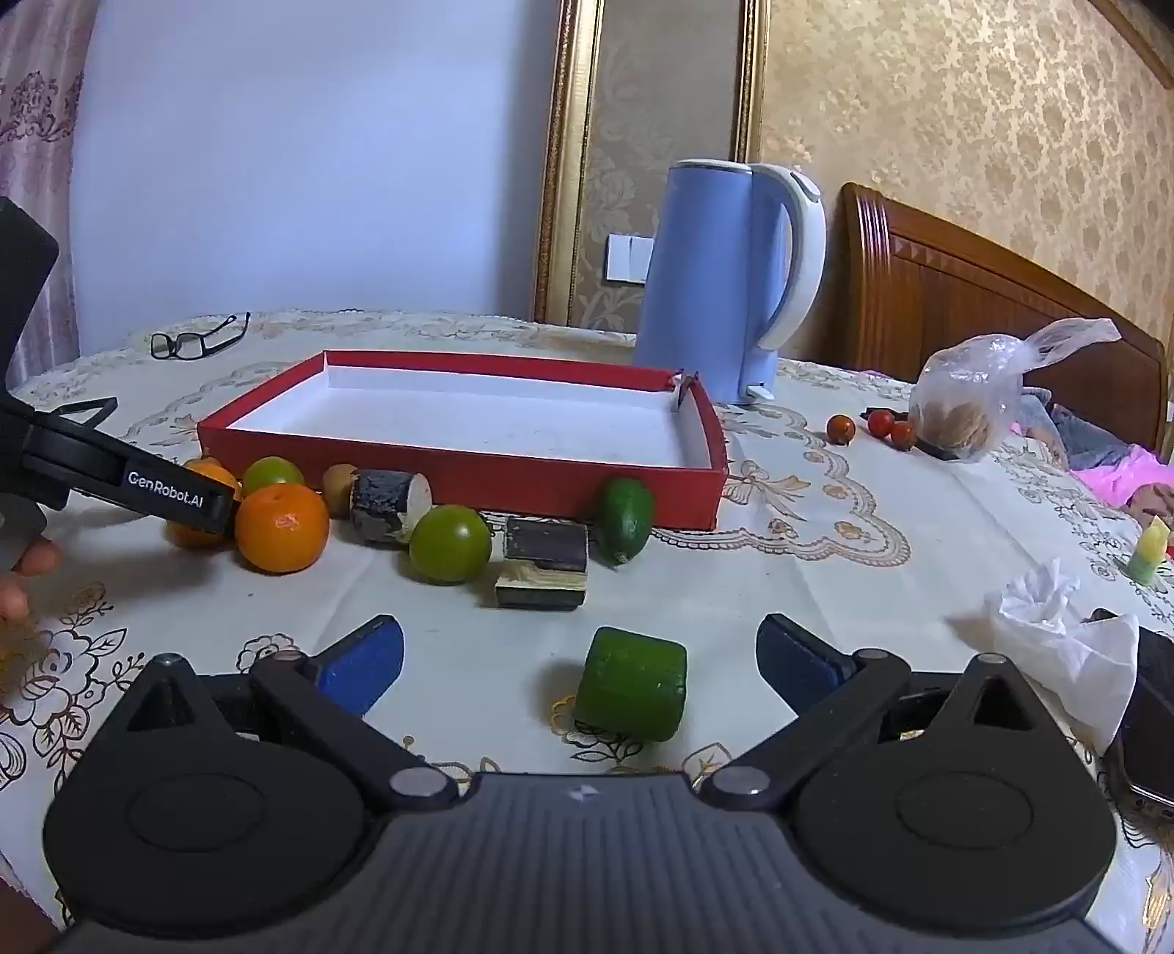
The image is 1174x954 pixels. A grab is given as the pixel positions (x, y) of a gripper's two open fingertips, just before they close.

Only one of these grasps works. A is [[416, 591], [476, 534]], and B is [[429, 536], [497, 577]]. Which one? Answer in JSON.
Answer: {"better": "A", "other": "blocked"}

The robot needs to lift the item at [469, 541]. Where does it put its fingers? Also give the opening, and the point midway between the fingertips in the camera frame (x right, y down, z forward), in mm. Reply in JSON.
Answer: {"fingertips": [[393, 580], [503, 545]], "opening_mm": 54, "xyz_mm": [-57, 32, 233]}

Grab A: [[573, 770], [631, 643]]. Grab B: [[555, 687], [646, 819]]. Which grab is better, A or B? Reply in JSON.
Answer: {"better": "A", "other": "slips"}

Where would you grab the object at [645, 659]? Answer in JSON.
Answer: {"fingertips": [[524, 686], [728, 748]]}

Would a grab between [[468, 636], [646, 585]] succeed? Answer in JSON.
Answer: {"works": false, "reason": "slips"}

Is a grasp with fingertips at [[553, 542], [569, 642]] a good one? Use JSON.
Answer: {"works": true}

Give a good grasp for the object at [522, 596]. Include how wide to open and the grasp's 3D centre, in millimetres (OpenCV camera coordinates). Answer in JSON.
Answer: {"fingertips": [[445, 605], [607, 552]], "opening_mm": 80, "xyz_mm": [-20, 37, 228]}

